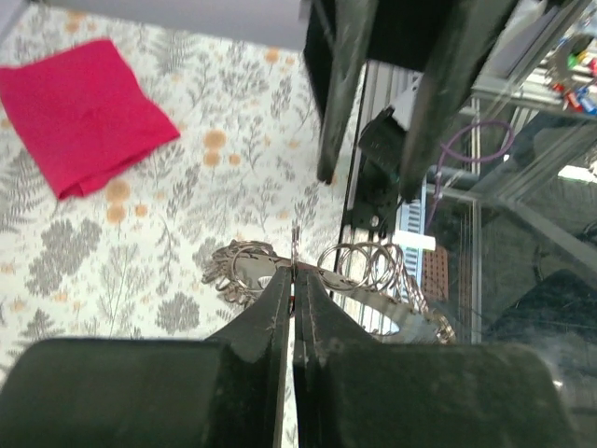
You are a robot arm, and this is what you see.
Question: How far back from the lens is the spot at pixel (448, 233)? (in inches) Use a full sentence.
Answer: By my estimate, the spot at pixel (448, 233) is 23 in from the camera.

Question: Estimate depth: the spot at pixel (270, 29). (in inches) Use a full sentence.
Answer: From where the picture was taken, the spot at pixel (270, 29) is about 29 in away.

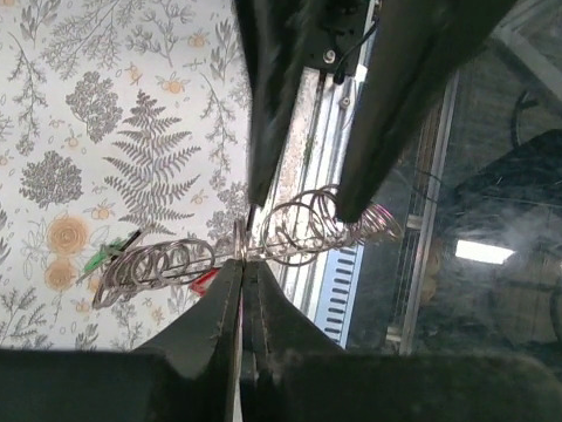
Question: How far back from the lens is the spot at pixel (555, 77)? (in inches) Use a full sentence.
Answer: By my estimate, the spot at pixel (555, 77) is 23 in from the camera.

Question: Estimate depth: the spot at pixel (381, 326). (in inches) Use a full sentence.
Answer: From where the picture was taken, the spot at pixel (381, 326) is about 20 in away.

